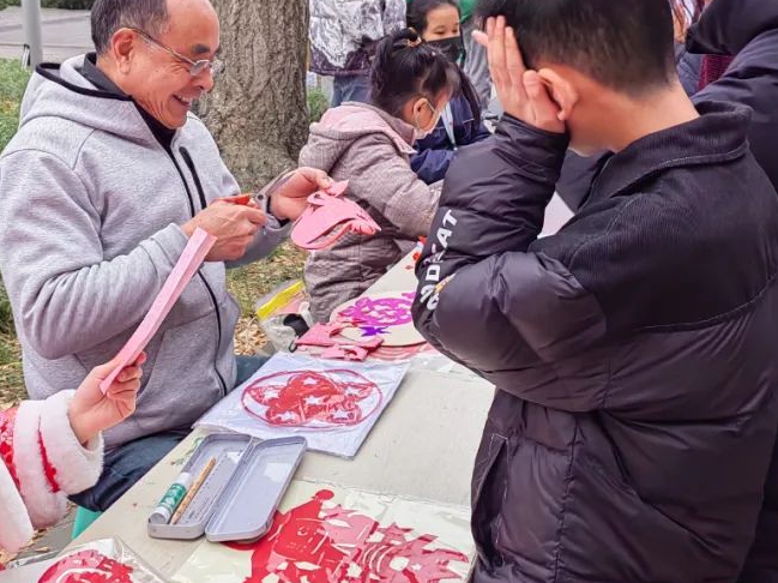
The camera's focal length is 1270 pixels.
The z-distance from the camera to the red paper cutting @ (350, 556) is 149 centimeters.
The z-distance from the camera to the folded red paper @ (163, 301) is 157 centimeters.
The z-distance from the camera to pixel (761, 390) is 132 centimeters.
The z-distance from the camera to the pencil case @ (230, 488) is 159 centimeters.
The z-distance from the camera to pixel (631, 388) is 129 centimeters.
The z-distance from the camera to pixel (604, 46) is 131 centimeters.
